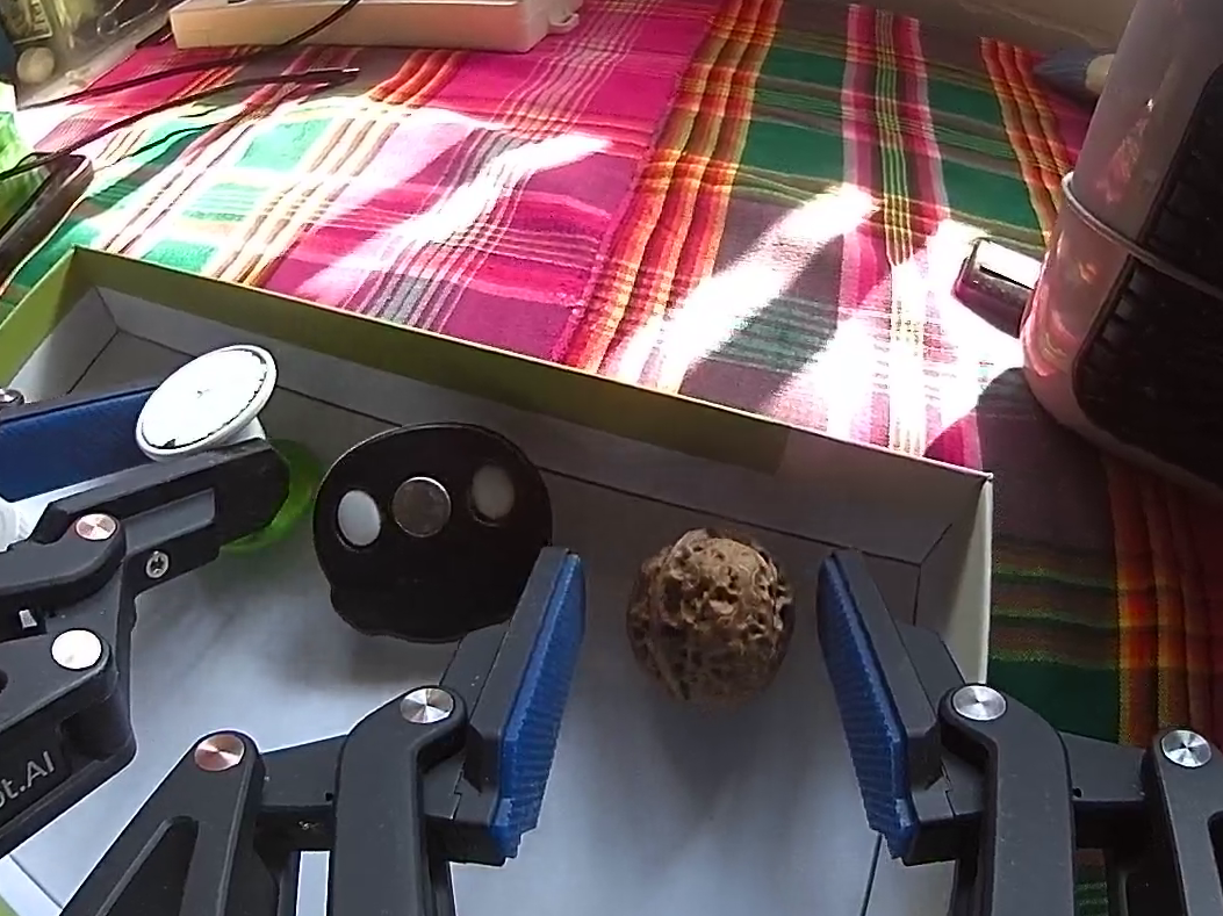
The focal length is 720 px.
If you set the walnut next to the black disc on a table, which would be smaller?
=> The walnut
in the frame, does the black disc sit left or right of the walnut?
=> Left
